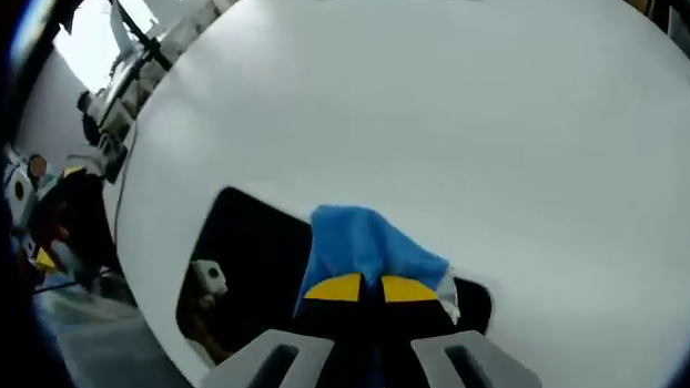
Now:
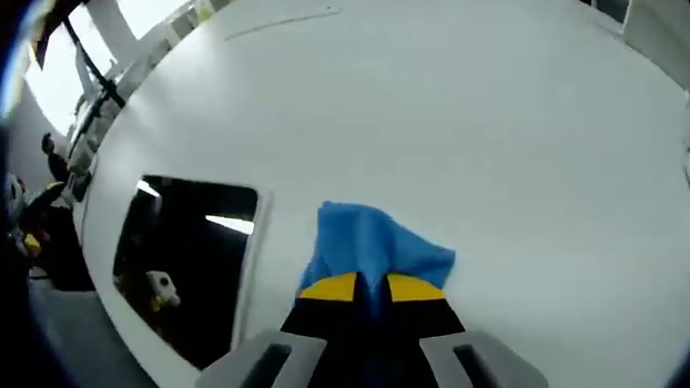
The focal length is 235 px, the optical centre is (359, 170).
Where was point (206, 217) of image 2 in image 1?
hidden
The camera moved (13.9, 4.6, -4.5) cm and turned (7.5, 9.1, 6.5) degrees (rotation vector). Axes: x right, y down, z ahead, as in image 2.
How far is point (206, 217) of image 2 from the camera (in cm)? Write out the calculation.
Match in image 1: hidden, so can't triangulate
Depth by eye: about 15.8 cm
